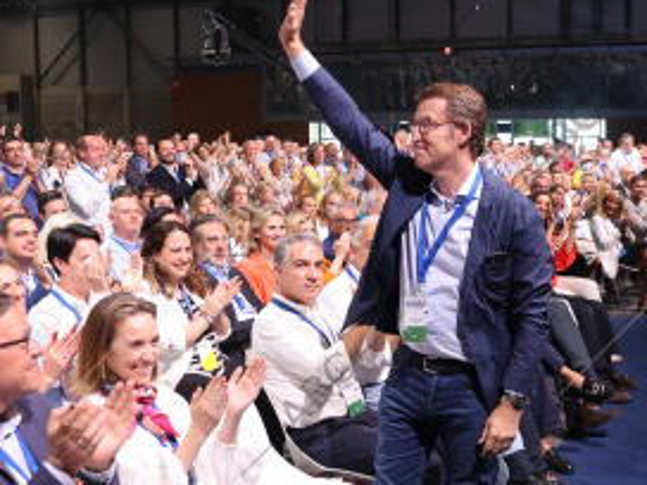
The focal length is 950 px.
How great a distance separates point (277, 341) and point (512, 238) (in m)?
0.95

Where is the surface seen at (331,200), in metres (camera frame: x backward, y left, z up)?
(-5.91, -0.06, 0.25)

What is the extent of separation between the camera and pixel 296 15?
2855mm

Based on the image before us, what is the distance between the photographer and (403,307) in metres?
2.77

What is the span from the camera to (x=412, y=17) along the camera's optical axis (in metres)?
17.5

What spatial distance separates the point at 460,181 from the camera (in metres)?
2.70

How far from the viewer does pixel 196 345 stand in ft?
13.2

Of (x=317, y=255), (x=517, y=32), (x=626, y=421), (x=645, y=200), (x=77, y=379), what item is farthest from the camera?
(x=517, y=32)

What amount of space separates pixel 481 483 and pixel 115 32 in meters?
18.7

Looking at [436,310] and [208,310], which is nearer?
[436,310]

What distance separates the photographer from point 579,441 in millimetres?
4851

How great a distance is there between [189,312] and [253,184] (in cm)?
580

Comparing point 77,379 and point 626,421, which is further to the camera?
point 626,421

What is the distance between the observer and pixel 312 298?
11.1ft

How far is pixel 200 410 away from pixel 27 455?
0.41m

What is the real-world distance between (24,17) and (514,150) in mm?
13046

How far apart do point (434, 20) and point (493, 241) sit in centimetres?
1534

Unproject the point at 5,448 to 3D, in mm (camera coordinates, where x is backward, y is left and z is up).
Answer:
(-2096, 667, -438)

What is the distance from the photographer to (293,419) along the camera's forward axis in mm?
3281

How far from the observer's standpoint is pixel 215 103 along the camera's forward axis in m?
19.1

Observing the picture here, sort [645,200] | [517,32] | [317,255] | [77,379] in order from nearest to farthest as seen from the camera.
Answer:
[77,379]
[317,255]
[645,200]
[517,32]

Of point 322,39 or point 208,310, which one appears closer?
point 208,310

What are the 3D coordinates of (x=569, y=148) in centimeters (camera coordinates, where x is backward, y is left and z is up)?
(-1477, -390, 149)
